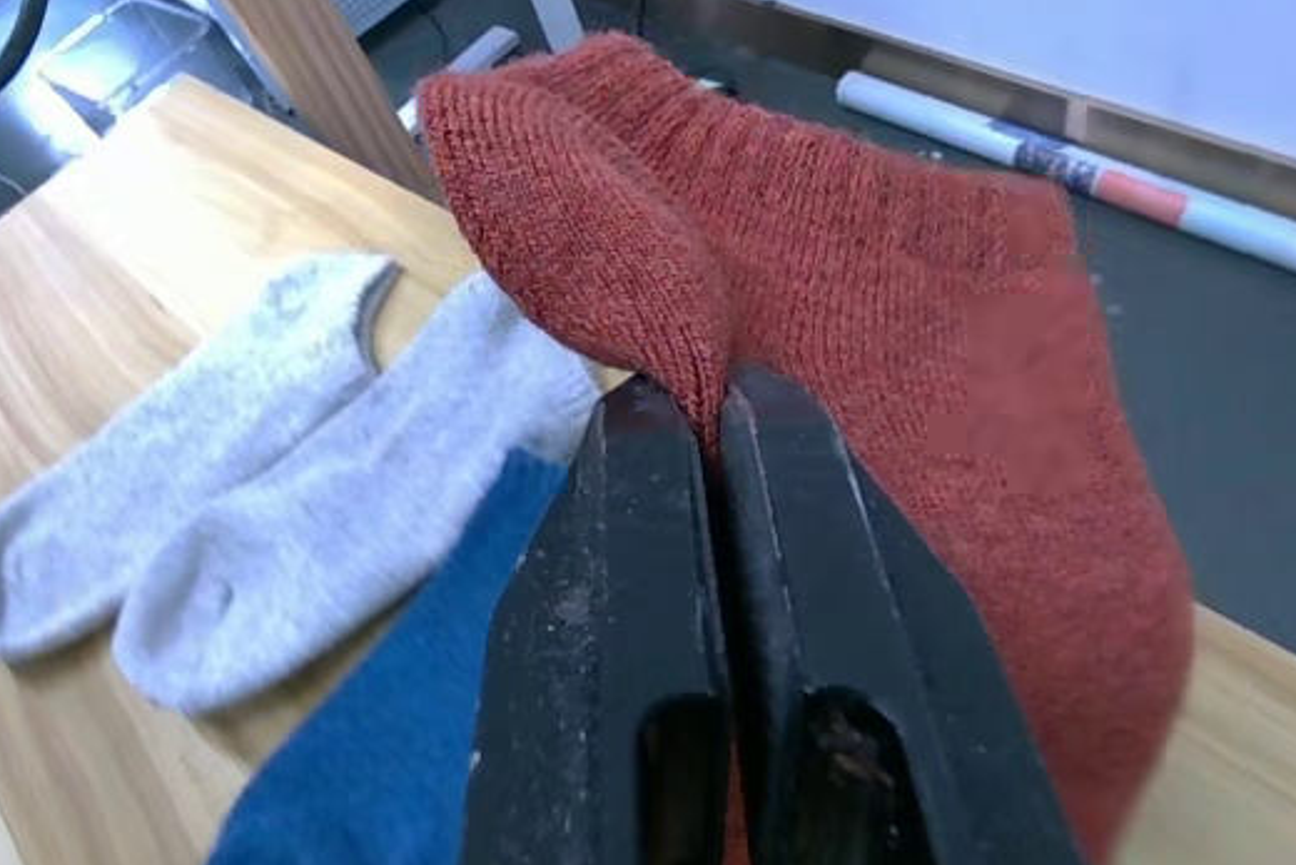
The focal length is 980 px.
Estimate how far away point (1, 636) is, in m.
0.327
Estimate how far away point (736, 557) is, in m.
0.073
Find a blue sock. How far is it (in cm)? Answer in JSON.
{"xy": [355, 806], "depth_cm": 24.2}
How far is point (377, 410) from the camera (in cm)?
34.4
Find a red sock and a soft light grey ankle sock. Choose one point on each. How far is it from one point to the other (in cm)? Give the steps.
Red sock: at (910, 287), depth ≈ 12.7 cm
Soft light grey ankle sock: at (46, 567), depth ≈ 34.1 cm
Offset in the image plane ≈ 25.7 cm
Depth offset = 34.1 − 12.7 = 21.4 cm
Total distance = √(offset in the image plane² + depth offset²) = √(25.7² + 21.4²) = 33.4 cm
